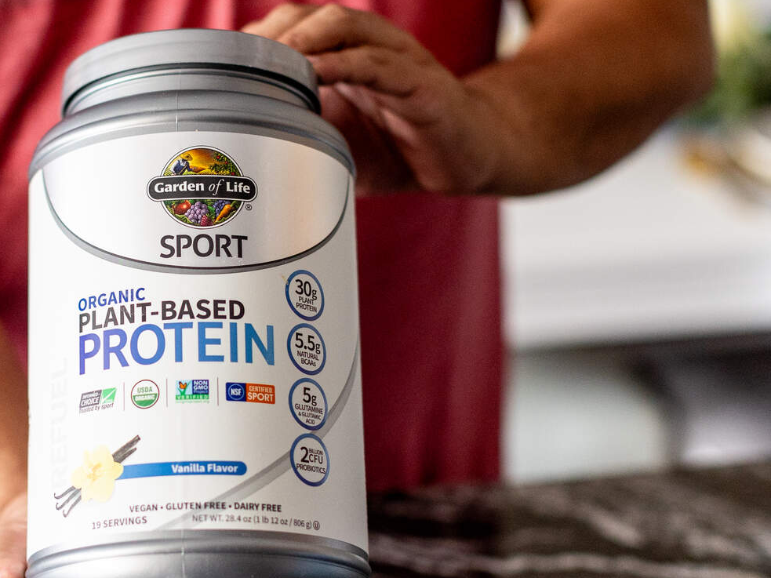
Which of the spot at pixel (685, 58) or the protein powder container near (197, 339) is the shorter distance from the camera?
Closer: the protein powder container near (197, 339)
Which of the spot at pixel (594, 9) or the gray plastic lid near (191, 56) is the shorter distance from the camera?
Closer: the gray plastic lid near (191, 56)
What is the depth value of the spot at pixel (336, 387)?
Estimated at 79.6 cm.
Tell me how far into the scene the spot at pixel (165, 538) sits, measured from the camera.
The depth is 75.2 cm.
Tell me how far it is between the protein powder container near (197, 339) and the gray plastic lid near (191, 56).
Just about 13.0 cm.
